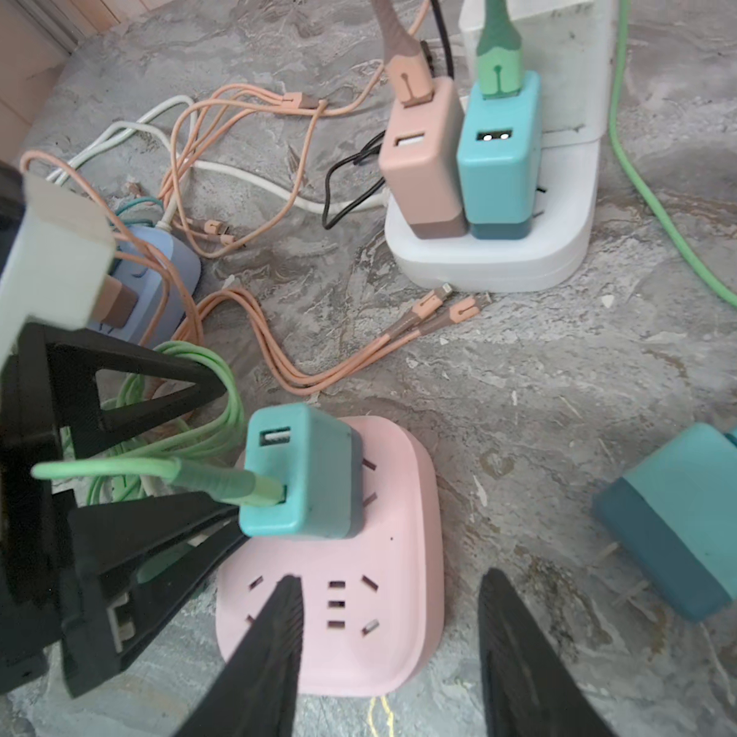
If the photo is rotated 90 degrees clockwise, which ends up farther left: the green plug near (497, 52) or the teal plug near (301, 446)? -> The teal plug.
Pulling a string tight with the green plug near (497, 52) as the anchor and the teal plug near (301, 446) as the far end, which way does it stretch in the image, right or left? -> Left.
To blur out the green plug near (497, 52) for privacy, which half of the image can stay sharp, right or left? -> Left.
